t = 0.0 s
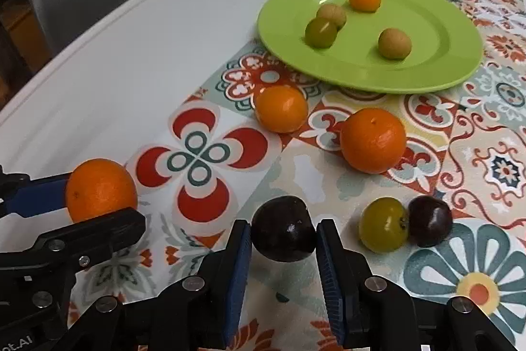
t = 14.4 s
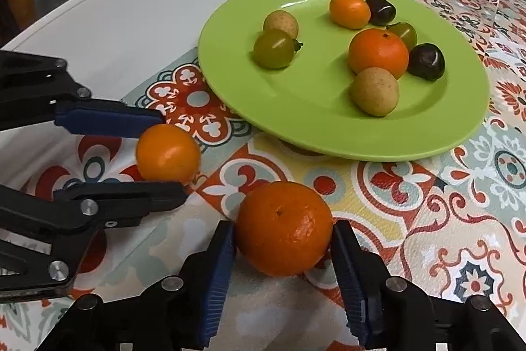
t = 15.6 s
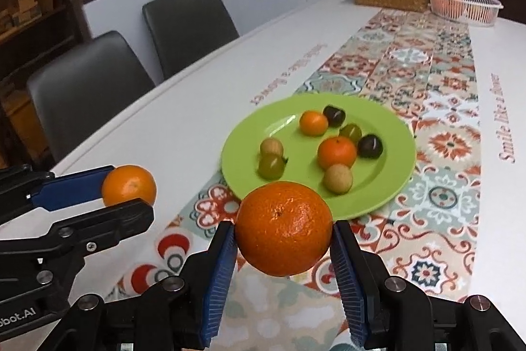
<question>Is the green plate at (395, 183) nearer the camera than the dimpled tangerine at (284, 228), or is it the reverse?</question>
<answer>dimpled tangerine</answer>
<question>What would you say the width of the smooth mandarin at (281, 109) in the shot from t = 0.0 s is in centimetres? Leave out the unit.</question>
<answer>3.6</answer>
